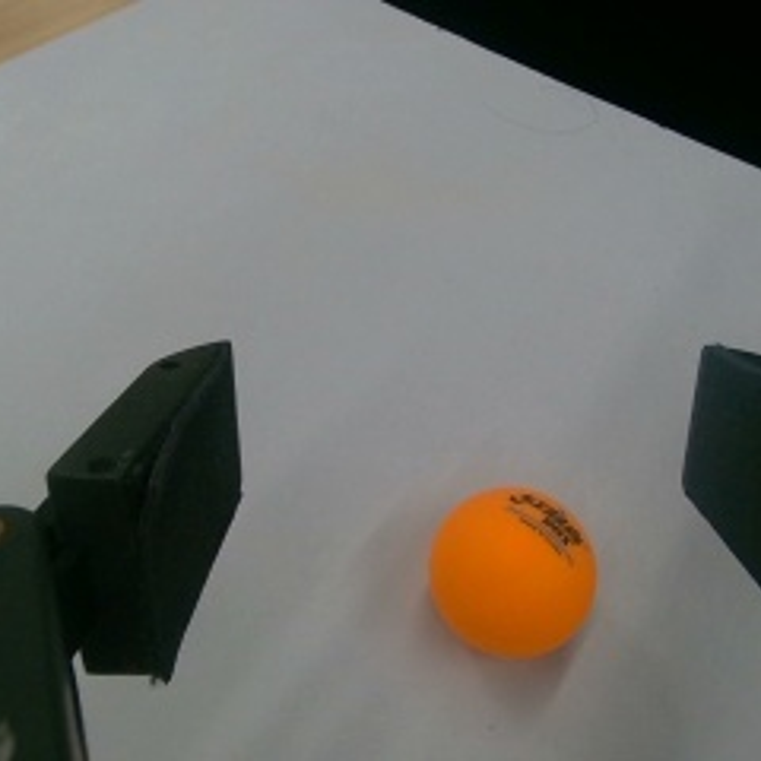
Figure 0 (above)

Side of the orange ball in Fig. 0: right.
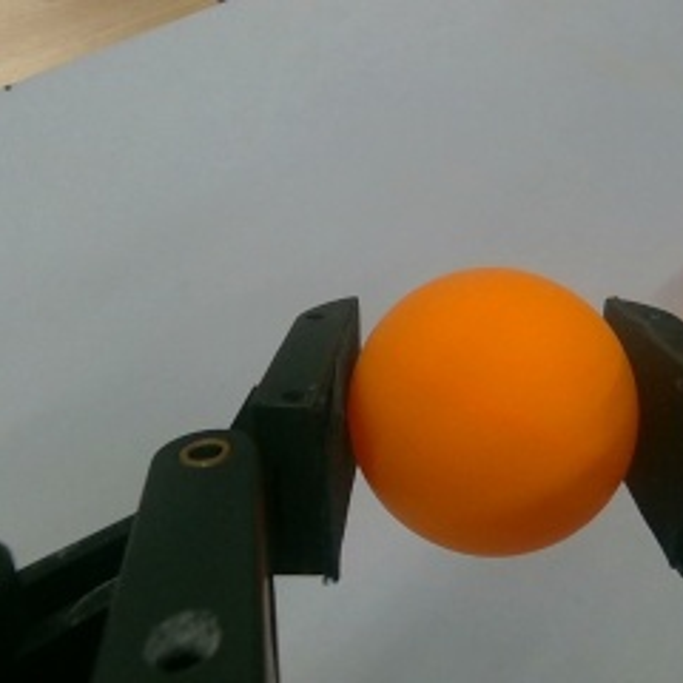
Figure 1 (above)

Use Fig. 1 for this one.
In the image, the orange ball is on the right.
